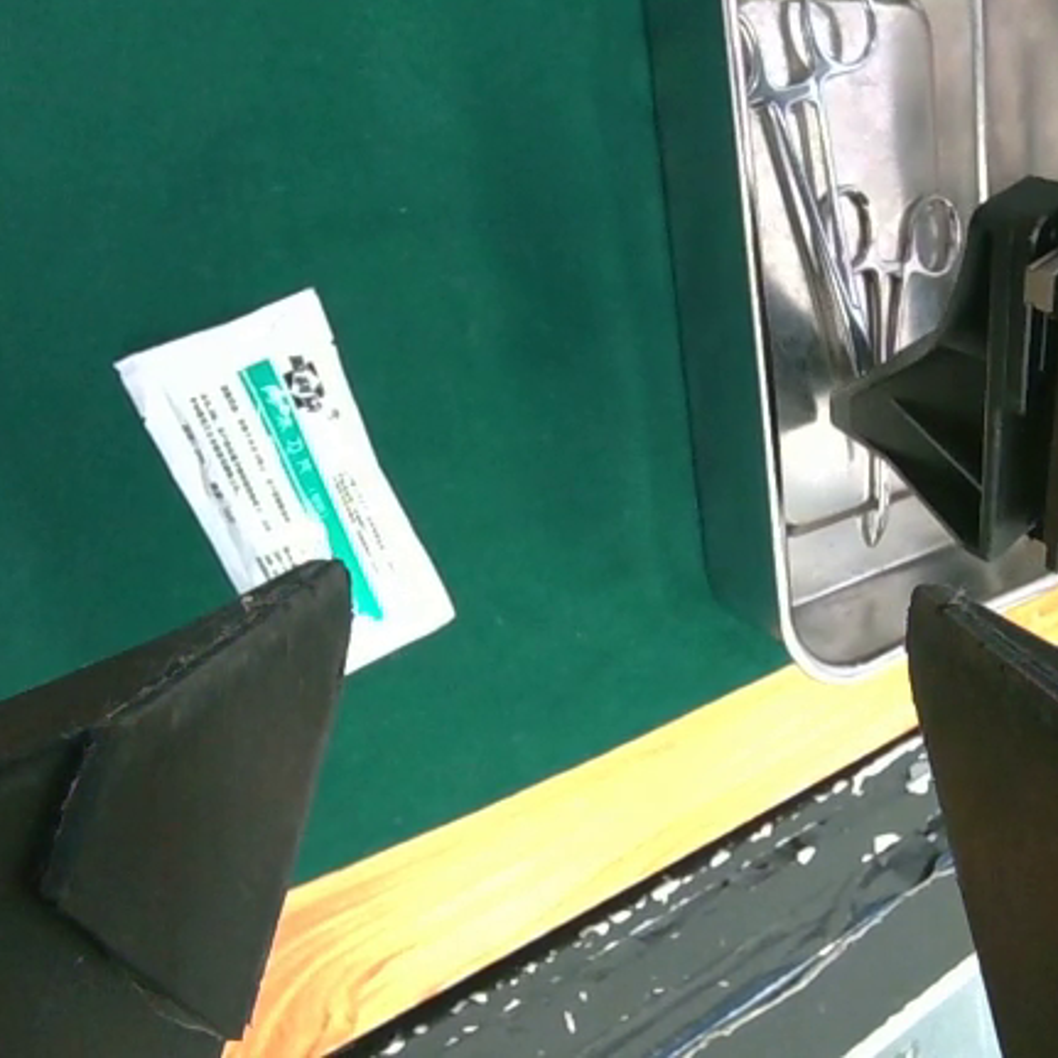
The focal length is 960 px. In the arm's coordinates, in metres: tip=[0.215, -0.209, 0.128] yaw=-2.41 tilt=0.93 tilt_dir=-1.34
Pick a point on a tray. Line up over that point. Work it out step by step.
Tray: at (975, 94)
Where the gripper would land: (385, 507)
Error right in the image ≈ 0.216 m
Error up in the image ≈ 0.141 m
Image right, in the arm's axes = (cos(yaw), sin(yaw)) = (cos(-2.41), sin(-2.41)) = (-0.744, -0.668)
Image up, in the arm's axes = (-sin(yaw), cos(yaw)) = (0.668, -0.744)
Move = error right × image right + error up × image up = 0.216 × (-0.744, -0.668) + 0.141 × (0.668, -0.744) = (-0.067, -0.249) m
Goal = tip + move = (0.215, -0.209) + (-0.067, -0.249) = (0.148, -0.458) m
Distance to move = √((-0.067)² + (-0.249)²) = 0.258 m
Lined up before the move (within 0.02 m)? 0.258 ≥ 0.02, so no
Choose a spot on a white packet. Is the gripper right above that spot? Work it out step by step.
White packet: at (246, 401)
Where the gripper would land: (385, 507)
Error right in the image ≈ -0.034 m
Error up in the image ≈ 0.028 m
Image right, in the arm's axes = (cos(yaw), sin(yaw)) = (cos(-2.41), sin(-2.41)) = (-0.744, -0.668)
Image up, in the arm's axes = (-sin(yaw), cos(yaw)) = (0.668, -0.744)
Move = error right × image right + error up × image up = -0.034 × (-0.744, -0.668) + 0.028 × (0.668, -0.744) = (0.044, 0.002) m
Goal = tip + move = (0.215, -0.209) + (0.044, 0.002) = (0.259, -0.207) m
Distance to move = √(0.044² + 0.002²) = 0.044 m
Lined up (within 0.02 m)? 0.044 ≥ 0.02, so no
